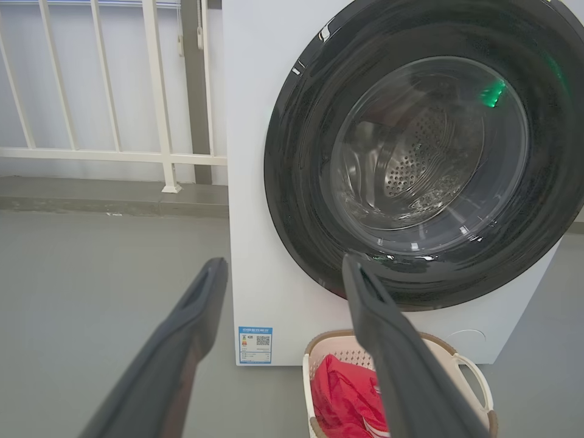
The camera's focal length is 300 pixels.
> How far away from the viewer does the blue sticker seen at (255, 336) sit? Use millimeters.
557 millimeters.
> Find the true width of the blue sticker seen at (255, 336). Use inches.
2.4 inches.
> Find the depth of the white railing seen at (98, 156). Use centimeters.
106.6 centimeters.
